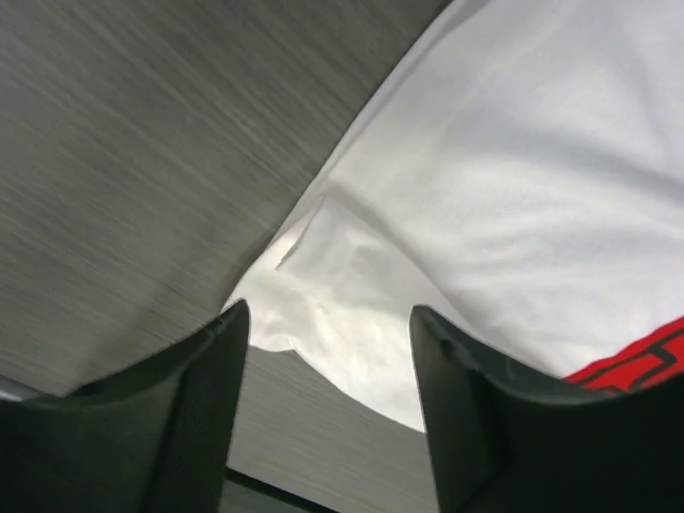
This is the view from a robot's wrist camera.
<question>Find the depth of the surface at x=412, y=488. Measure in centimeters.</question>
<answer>About 38.7 cm.</answer>
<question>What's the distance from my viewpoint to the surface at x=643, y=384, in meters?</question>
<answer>Roughly 0.279 m.</answer>
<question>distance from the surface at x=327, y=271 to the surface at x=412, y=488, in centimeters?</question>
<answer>approx 27.2 cm</answer>
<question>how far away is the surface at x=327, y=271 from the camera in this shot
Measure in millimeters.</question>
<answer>Its depth is about 227 mm.</answer>
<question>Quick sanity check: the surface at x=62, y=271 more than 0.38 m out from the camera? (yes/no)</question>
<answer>no</answer>
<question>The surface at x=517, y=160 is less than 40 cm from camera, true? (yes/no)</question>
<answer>yes</answer>
